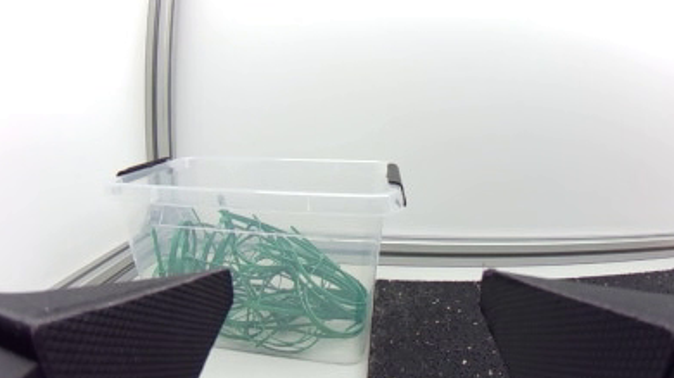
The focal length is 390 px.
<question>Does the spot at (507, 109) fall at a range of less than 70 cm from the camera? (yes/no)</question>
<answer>Yes.</answer>
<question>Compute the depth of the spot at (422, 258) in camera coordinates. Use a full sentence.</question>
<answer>Looking through the camera, the spot at (422, 258) is about 59.8 cm away.</answer>
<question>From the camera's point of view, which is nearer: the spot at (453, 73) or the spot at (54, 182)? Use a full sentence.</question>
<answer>In this photo, of the spot at (453, 73) and the spot at (54, 182), the one closer to the camera is the spot at (54, 182).</answer>
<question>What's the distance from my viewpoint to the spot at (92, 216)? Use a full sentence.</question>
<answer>The distance from the camera to the spot at (92, 216) is 47.5 cm.</answer>
